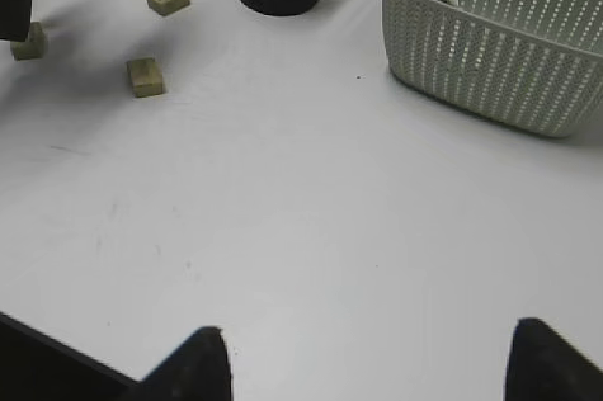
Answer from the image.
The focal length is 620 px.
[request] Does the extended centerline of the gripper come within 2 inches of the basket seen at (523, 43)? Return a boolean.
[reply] false
